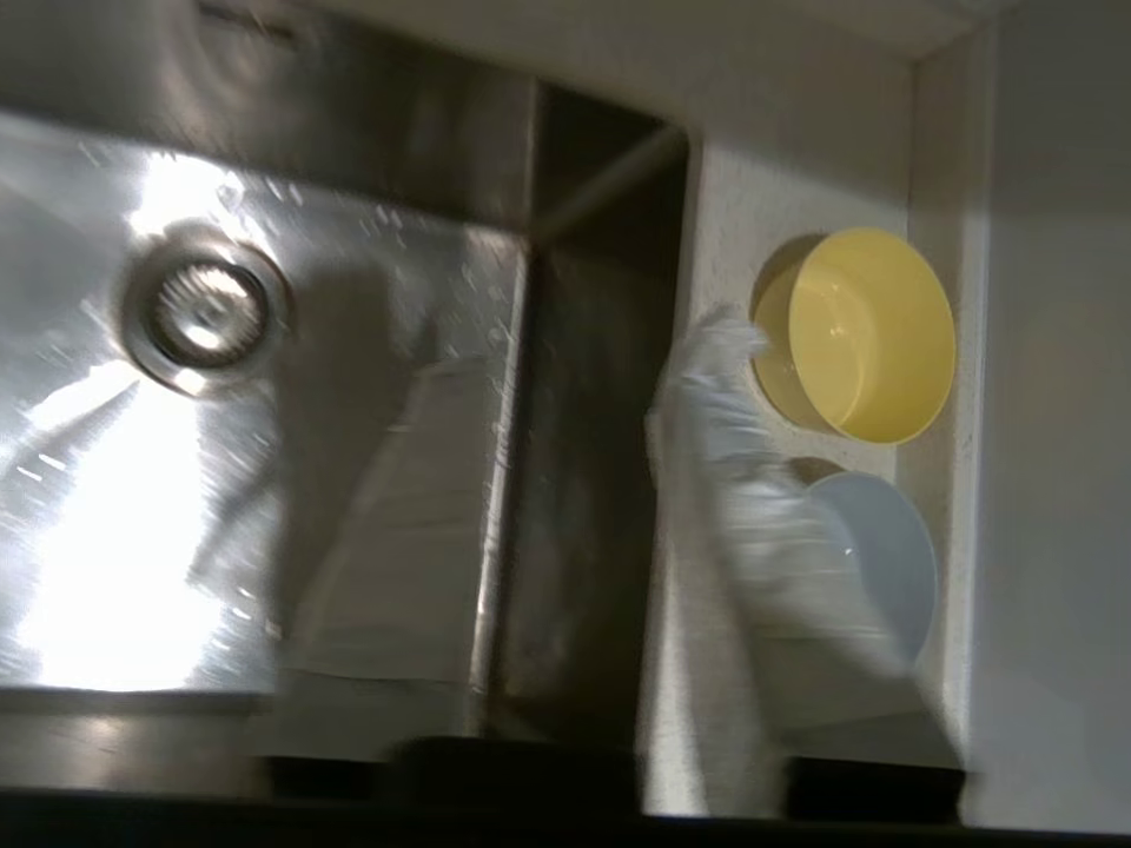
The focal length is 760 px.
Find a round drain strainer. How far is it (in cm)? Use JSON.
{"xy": [204, 296], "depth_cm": 55.6}
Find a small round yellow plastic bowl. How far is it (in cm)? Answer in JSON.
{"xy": [854, 366], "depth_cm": 48.6}
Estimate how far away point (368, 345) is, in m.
0.594
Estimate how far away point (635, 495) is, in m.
0.469
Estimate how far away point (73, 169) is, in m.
0.535
